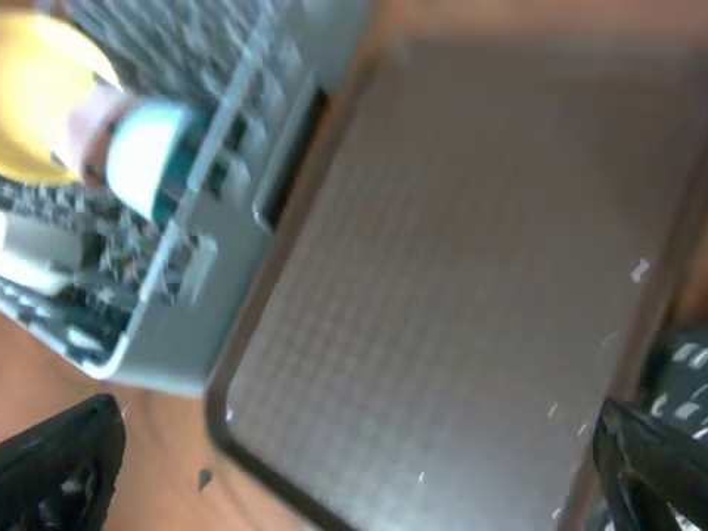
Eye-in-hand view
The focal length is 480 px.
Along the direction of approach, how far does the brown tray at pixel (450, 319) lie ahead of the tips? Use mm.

227 millimeters

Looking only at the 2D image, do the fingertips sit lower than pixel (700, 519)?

no

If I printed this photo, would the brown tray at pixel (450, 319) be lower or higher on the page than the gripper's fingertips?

higher

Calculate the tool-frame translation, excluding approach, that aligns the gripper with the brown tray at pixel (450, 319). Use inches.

right 2.7 inches, down 4.3 inches

